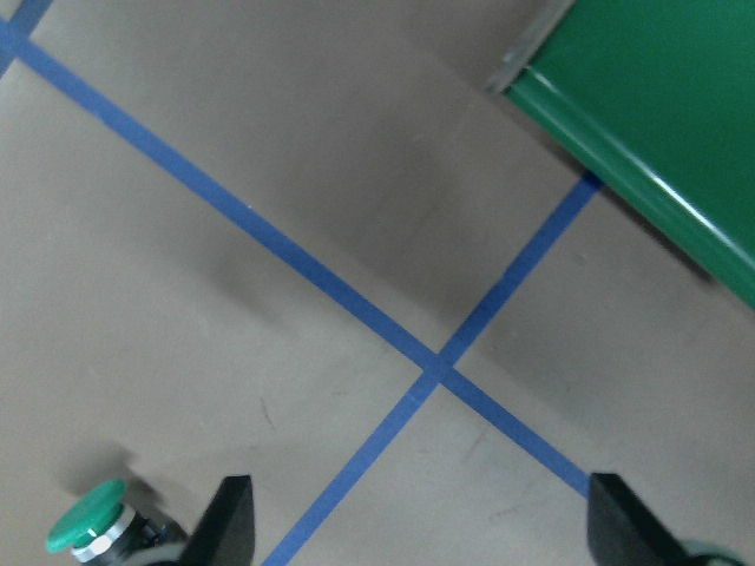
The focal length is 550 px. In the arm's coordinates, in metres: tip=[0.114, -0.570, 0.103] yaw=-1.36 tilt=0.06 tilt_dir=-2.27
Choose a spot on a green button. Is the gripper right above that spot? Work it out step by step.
Green button: at (92, 515)
Where the gripper would land: (398, 370)
Gap right in the image ≈ -0.132 m
Gap up in the image ≈ -0.049 m
Image right, in the arm's axes = (cos(yaw), sin(yaw)) = (cos(-1.36), sin(-1.36)) = (0.209, -0.978)
Image up, in the arm's axes = (-sin(yaw), cos(yaw)) = (0.978, 0.209)
Move = gap right × image right + gap up × image up = -0.132 × (0.209, -0.978) + (-0.049) × (0.978, 0.209) = (-0.076, 0.119) m
New position = tip + move = (0.114, -0.570) + (-0.076, 0.119) = (0.038, -0.451) m
Length of the move = √((-0.076)² + 0.119²) = 0.141 m
Lined up (within 0.02 m)? 0.141 ≥ 0.02, so no
